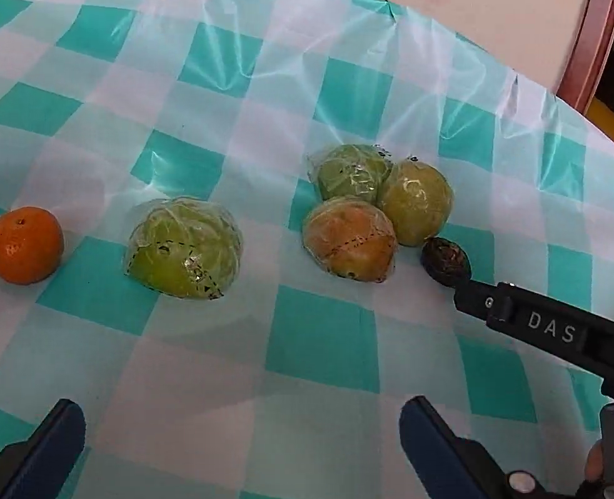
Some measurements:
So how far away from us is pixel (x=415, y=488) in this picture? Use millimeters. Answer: Looks like 135 mm.
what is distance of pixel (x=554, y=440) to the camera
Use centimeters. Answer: It's about 17.6 cm away.
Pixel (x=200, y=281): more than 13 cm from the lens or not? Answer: yes
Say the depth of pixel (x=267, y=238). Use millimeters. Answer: 238 mm from the camera.
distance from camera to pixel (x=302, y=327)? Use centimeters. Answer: It's 18.7 cm away.
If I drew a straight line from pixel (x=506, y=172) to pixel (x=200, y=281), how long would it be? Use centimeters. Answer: Approximately 28.2 cm.
